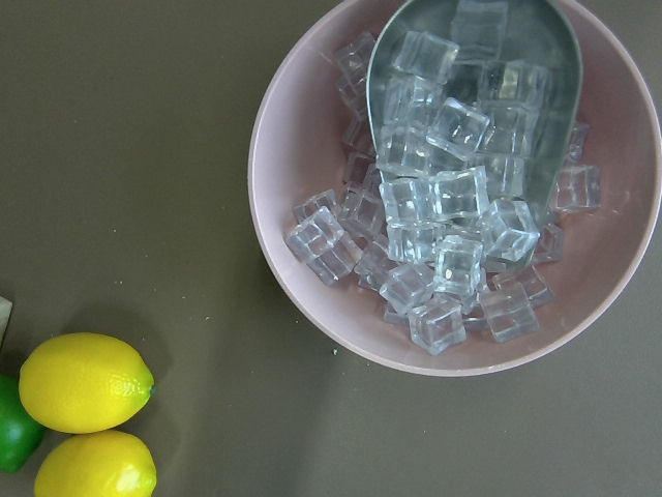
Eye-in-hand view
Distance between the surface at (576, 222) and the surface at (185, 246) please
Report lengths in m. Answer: 0.266 m
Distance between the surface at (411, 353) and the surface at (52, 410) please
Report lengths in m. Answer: 0.242 m
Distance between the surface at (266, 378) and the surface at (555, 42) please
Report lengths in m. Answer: 0.280 m
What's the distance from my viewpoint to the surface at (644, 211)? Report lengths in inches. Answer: 9.0 in
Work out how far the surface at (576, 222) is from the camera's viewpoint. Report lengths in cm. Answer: 28.0 cm
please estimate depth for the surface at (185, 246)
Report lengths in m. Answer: 0.360 m
